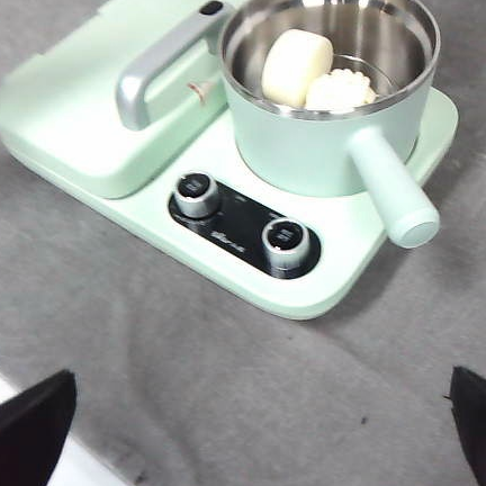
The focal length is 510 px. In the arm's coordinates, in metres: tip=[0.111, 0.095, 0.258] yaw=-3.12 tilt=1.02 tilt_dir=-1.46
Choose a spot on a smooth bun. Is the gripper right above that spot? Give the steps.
Smooth bun: at (295, 65)
Where the gripper would land: below the picture
Error right in the picture: about 0.009 m
Error up in the picture: about 0.302 m
Picture right, in the arm's axes = (cos(yaw), sin(yaw)) = (cos(-3.12), sin(-3.12)) = (-1.000, -0.022)
Picture up, in the arm's axes = (-sin(yaw), cos(yaw)) = (0.022, -1.000)
Move = error right * picture right + error up * picture up = 0.009 * (-1.000, -0.022) + 0.302 * (0.022, -1.000) = (-0.002, -0.302) m
Target = tip + move = (0.111, 0.095) + (-0.002, -0.302) = (0.109, -0.207) m
Distance to move = sqrt((-0.002)^2 + (-0.302)^2) = 0.302 m
Lined up (within 0.02 m)? 0.302 >= 0.02, so no
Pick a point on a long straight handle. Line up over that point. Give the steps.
Long straight handle: at (394, 187)
Where the gripper would land: below the picture
Error right in the picture: about 0.065 m
Error up in the picture: about 0.179 m
Picture right, in the arm's axes = (cos(yaw), sin(yaw)) = (cos(-3.12), sin(-3.12)) = (-1.000, -0.022)
Picture up, in the arm's axes = (-sin(yaw), cos(yaw)) = (0.022, -1.000)
Move = error right * picture right + error up * picture up = 0.065 * (-1.000, -0.022) + 0.179 * (0.022, -1.000) = (-0.061, -0.180) m
Target = tip + move = (0.111, 0.095) + (-0.061, -0.180) = (0.050, -0.085) m
Distance to move = sqrt((-0.061)^2 + (-0.180)^2) = 0.190 m
Lined up to begin with (within 0.02 m)? 0.190 >= 0.02, so no
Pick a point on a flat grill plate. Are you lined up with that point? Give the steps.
Flat grill plate: at (86, 97)
Where the gripper would land: below the picture
Error right in the picture: about -0.171 m
Error up in the picture: about 0.323 m
Picture right, in the arm's axes = (cos(yaw), sin(yaw)) = (cos(-3.12), sin(-3.12)) = (-1.000, -0.022)
Picture up, in the arm's axes = (-sin(yaw), cos(yaw)) = (0.022, -1.000)
Move = error right * picture right + error up * picture up = -0.171 * (-1.000, -0.022) + 0.323 * (0.022, -1.000) = (0.178, -0.319) m
Target = tip + move = (0.111, 0.095) + (0.178, -0.319) = (0.289, -0.224) m
Distance to move = sqrt(0.178^2 + (-0.319)^2) = 0.365 m
Lined up (within 0.02 m)? 0.365 >= 0.02, so no
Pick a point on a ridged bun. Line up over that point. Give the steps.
Ridged bun: at (342, 90)
Where the gripper would land: below the picture
Error right in the picture: about 0.042 m
Error up in the picture: about 0.280 m
Picture right, in the arm's axes = (cos(yaw), sin(yaw)) = (cos(-3.12), sin(-3.12)) = (-1.000, -0.022)
Picture up, in the arm's axes = (-sin(yaw), cos(yaw)) = (0.022, -1.000)
Move = error right * picture right + error up * picture up = 0.042 * (-1.000, -0.022) + 0.280 * (0.022, -1.000) = (-0.036, -0.281) m
Target = tip + move = (0.111, 0.095) + (-0.036, -0.281) = (0.075, -0.186) m
Distance to move = sqrt((-0.036)^2 + (-0.281)^2) = 0.283 m
Lined up to begin with (within 0.02 m)? 0.283 >= 0.02, so no
